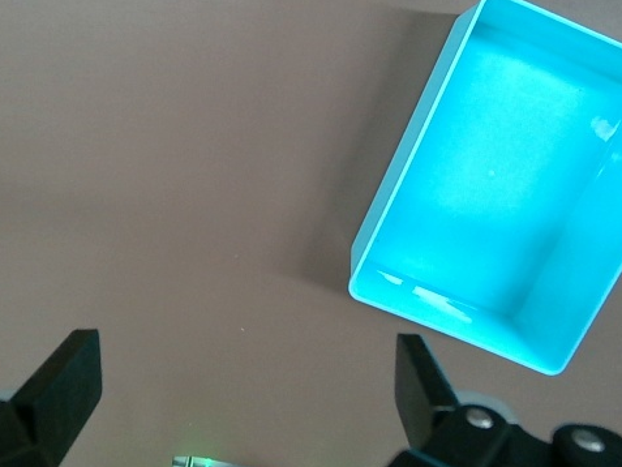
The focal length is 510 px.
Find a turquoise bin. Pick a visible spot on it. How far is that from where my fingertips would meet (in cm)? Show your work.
Where the fingertips would meet: at (252, 345), depth: about 16.4 cm
Turquoise bin: at (548, 142), depth: about 57.1 cm
Ahead = object depth - fingertip depth = 57.1 - 16.4 = 40.7 cm
Right of the fingertips: about 30.9 cm
Down from the fingertips: about -8.1 cm
Total distance = sqrt(ahead^2 + right^2 + down^2) = sqrt(40.7^2 + 30.9^2 + (-8.1)^2) = 51.7 cm
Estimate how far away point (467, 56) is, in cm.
55.7
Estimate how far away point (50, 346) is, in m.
0.64
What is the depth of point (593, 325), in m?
0.61
